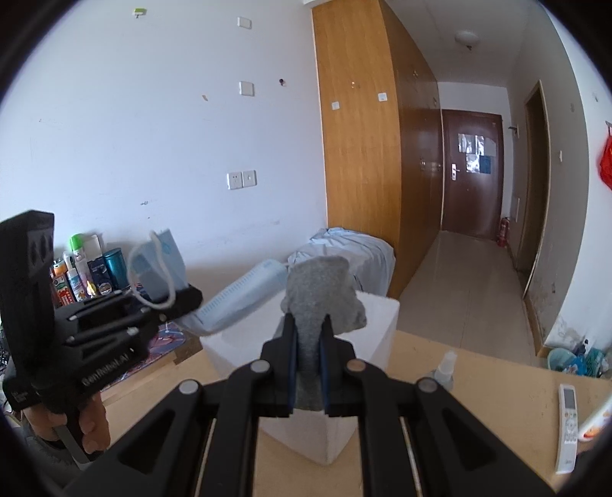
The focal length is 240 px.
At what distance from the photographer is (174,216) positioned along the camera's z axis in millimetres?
907

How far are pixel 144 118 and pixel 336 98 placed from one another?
1.26m

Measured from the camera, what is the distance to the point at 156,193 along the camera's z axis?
0.81 meters

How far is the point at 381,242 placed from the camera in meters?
1.51

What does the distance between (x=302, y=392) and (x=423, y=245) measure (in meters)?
2.54

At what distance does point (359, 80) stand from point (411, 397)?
1.74 metres

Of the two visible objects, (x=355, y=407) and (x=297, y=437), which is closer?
(x=355, y=407)

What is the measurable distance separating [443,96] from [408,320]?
347.2 centimetres

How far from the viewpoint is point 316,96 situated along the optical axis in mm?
1406

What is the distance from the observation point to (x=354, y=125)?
1387mm

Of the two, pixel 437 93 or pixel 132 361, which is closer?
pixel 132 361

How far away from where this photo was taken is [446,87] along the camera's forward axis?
2.43 meters

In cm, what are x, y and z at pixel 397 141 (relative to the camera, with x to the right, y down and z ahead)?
(57.0, -74.6, 125.9)

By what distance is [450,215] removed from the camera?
128.46 inches

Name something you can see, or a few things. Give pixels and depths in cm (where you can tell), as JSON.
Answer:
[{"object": "white remote control", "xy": [567, 424]}, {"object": "grey felt-like cloth", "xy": [321, 294], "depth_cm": 10.9}, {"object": "small spray bottle", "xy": [444, 367], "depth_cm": 22.1}]

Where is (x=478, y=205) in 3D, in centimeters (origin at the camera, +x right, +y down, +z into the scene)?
(269.4, -85.9, 289.2)

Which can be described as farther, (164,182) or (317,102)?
(317,102)

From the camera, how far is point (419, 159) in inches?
66.50
